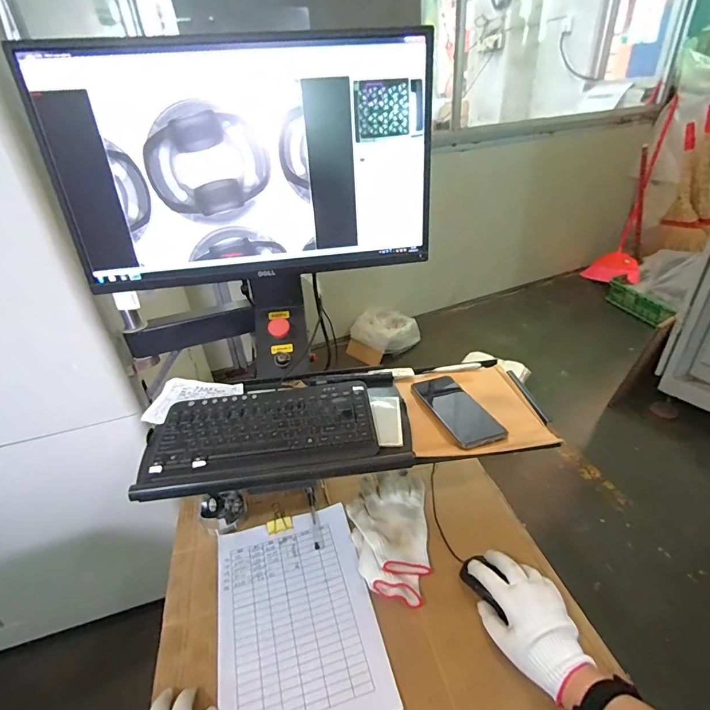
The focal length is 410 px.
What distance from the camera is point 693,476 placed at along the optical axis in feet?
4.796

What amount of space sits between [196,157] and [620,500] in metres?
1.590

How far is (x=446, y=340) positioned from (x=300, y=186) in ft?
6.254

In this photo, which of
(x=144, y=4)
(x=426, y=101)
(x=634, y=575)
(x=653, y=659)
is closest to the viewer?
(x=426, y=101)

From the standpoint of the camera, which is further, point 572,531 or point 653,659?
point 572,531

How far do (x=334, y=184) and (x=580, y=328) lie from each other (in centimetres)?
218.8

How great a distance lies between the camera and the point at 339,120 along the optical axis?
592 mm

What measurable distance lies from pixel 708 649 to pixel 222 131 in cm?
160.5

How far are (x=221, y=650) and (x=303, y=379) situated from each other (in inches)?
16.06

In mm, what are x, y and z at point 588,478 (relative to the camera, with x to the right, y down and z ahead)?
(823, 436, 1444)

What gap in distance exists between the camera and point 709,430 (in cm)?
150.1

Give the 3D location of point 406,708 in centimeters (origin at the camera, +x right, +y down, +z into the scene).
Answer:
(6.0, 40.9, 47.4)

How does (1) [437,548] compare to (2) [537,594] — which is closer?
(2) [537,594]

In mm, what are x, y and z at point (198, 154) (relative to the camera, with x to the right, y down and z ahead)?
(-226, -289, 582)

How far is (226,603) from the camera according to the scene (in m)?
0.592

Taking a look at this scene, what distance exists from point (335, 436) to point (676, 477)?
153.4cm

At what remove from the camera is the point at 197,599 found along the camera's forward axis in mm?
602

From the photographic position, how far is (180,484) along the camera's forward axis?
0.536m

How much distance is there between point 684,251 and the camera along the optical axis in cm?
225.5

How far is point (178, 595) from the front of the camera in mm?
606

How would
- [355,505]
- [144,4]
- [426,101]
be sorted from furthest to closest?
[144,4] > [355,505] > [426,101]

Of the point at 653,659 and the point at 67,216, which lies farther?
the point at 653,659

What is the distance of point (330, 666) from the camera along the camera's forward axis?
1.701ft
